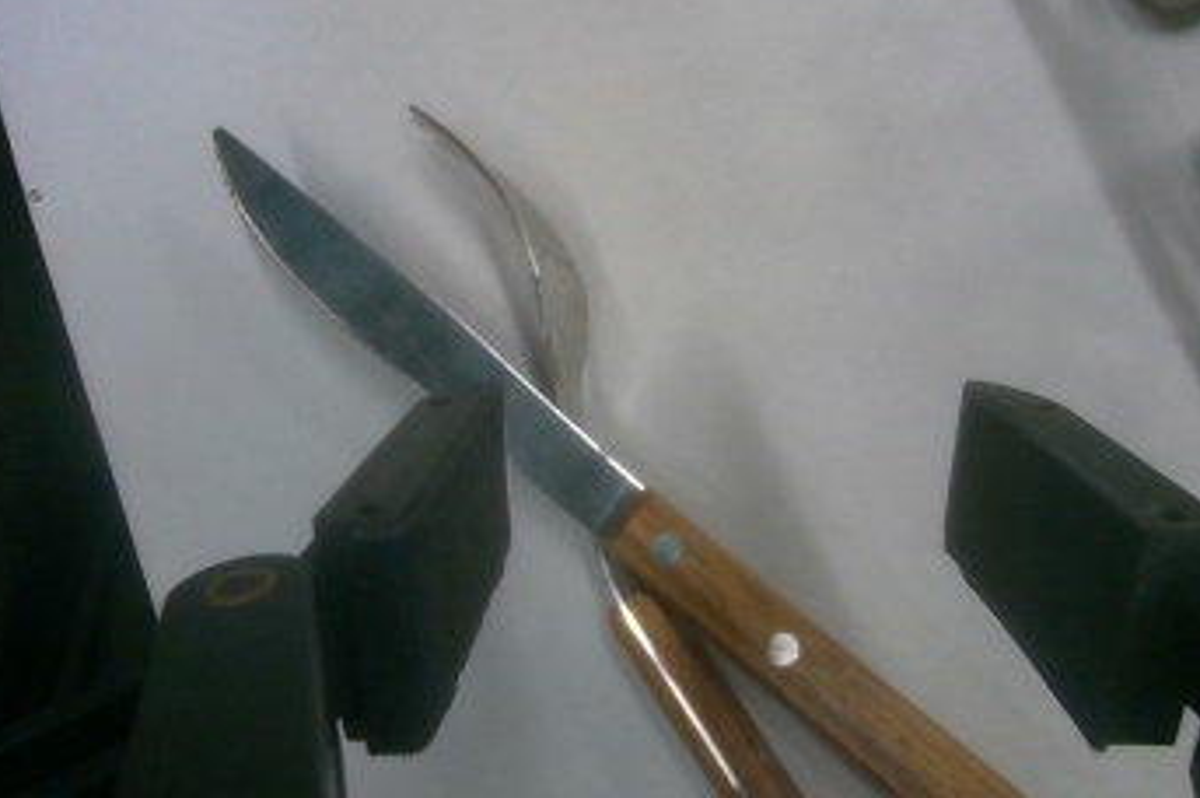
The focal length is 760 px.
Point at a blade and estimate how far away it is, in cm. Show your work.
Position in the image: (407, 327)
Opposite edges: (226, 178), (627, 511)
Apparent size = sqrt((627 - 226)**2 + (511 - 178)**2) = 521 px
True size ~ 9.9 cm
Depth = focal length * true size / apparent size = 760 * 9.9 / 521 = 14.4 cm
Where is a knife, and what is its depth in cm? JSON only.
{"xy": [690, 572], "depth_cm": 13.7}
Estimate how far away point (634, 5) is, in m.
0.170
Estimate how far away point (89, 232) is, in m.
0.160
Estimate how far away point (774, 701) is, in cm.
15.0
